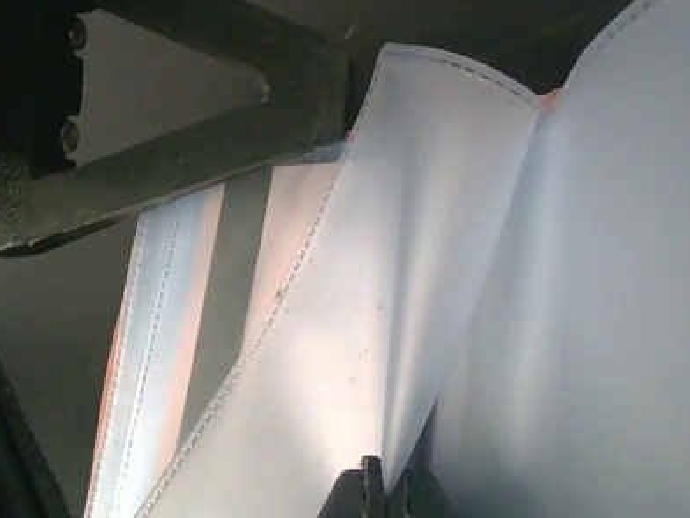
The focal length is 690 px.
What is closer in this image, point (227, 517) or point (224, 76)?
point (227, 517)

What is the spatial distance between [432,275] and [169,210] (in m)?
0.066

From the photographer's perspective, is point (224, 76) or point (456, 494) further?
point (224, 76)

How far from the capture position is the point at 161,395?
0.138 m

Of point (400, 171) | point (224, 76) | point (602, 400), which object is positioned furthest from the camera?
point (224, 76)

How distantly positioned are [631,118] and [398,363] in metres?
0.047

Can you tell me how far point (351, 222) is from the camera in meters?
0.114

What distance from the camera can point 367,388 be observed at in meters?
0.107

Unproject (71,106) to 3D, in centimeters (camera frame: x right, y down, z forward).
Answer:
(-5.3, -3.0, 13.5)

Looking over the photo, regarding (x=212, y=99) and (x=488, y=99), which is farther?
(x=212, y=99)

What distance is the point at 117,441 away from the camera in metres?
0.141

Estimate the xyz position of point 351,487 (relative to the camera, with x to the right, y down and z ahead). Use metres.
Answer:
(0.001, 0.028, 0.084)

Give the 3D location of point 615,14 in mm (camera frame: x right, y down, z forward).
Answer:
(38, -34, 95)

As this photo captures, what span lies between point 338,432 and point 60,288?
0.123m

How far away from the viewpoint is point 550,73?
101 millimetres

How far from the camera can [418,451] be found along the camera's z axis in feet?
0.336

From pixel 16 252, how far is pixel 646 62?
11.5 cm

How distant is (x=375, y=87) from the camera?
116 millimetres

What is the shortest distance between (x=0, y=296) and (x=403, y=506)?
194 millimetres

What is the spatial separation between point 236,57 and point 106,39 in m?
0.110

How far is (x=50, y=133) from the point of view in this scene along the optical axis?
130mm

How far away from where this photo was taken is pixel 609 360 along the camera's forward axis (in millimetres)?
87

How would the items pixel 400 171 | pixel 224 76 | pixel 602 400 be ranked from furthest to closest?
pixel 224 76 > pixel 400 171 > pixel 602 400
